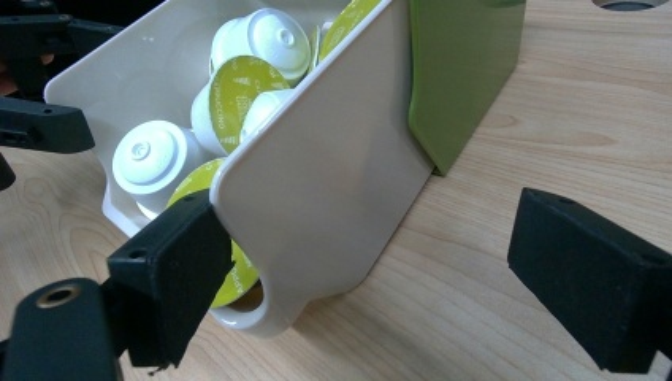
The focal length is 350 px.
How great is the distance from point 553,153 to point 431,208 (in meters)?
0.08

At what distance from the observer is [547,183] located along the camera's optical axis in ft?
0.60

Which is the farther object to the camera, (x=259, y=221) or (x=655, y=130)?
(x=655, y=130)

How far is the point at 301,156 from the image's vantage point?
0.319 ft

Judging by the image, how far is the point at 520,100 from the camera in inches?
8.93

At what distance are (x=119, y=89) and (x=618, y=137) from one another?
268mm

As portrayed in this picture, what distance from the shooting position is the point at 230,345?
17.3 centimetres

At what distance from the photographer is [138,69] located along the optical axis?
177 mm

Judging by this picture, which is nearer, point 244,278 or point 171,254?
point 171,254

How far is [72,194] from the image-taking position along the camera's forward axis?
0.30 meters

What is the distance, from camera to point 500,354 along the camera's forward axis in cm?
14.0

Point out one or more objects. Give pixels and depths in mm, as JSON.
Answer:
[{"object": "tray wall", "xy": [333, 183], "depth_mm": 115}]

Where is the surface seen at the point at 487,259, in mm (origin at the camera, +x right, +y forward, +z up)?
(74, 166, -34)

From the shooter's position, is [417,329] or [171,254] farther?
[417,329]

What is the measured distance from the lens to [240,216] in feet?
0.28

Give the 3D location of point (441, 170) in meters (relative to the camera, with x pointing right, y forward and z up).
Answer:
(0.059, 0.193, 0.011)

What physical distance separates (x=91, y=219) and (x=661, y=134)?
380 mm

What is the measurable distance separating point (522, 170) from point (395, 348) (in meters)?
0.12
